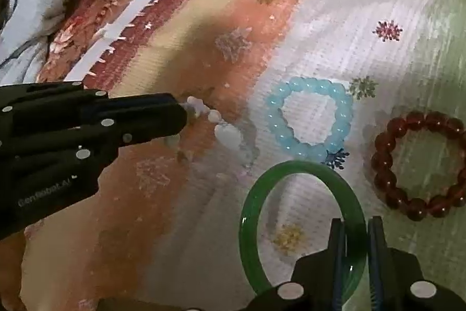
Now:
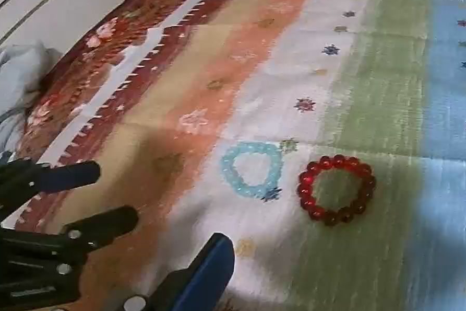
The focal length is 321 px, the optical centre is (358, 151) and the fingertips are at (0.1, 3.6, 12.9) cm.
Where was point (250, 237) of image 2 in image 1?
[298, 222]
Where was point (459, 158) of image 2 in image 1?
out of view
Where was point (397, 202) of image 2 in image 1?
out of view
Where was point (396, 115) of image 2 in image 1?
out of view
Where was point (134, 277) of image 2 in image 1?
[142, 260]
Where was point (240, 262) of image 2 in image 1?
[283, 258]
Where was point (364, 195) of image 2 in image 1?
out of view
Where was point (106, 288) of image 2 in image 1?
[110, 269]
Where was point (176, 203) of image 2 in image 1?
[200, 159]
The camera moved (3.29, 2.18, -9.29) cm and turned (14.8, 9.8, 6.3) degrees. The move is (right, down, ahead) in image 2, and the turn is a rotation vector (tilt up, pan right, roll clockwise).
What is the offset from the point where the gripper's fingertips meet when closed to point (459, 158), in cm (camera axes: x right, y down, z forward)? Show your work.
Same point in image 1: out of view, so can't triangulate
Estimated depth: about 30.5 cm
Right of the camera: about 10.0 cm
Down from the camera: about 0.6 cm
Offset = (right, down, depth) - fingertips = (10.0, 0.6, 30.5) - (0.1, 3.6, 12.9) = (9.9, -3.0, 17.6) cm
Would closing now pinch that exact spot? no
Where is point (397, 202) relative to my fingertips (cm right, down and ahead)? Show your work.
Same point in image 1: out of view, so can't triangulate
Estimated depth: about 27.8 cm
Right of the camera = (x - centre x) * depth / focal length = (397 - 358) * 27.8 / 321 = 3.4 cm
Down from the camera = (y - centre y) * depth / focal length = (202 - 151) * 27.8 / 321 = 4.4 cm
Offset = (right, down, depth) - fingertips = (3.4, 4.4, 27.8) - (0.1, 3.6, 12.9) = (3.3, 0.8, 14.9) cm
Would closing now pinch that exact spot? no
